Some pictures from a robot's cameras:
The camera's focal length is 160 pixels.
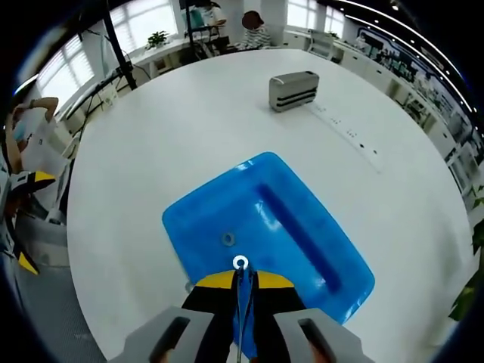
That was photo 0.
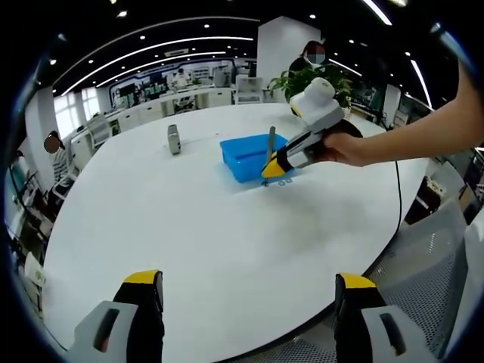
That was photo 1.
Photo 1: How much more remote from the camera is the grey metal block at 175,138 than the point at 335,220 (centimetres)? about 13.7 centimeters
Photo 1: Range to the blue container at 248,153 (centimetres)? about 41.4 centimeters
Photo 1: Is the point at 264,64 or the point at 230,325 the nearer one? the point at 230,325
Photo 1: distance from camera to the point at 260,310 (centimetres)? about 15.7 centimeters
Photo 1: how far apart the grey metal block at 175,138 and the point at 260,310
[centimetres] about 44.9 centimeters
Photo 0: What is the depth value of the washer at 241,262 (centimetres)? about 14.9 centimeters
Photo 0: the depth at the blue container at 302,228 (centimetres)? about 15.1 centimeters
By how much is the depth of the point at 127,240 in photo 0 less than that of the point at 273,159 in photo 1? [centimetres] 11.7 centimeters
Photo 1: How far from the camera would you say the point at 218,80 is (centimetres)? about 252.5 centimeters
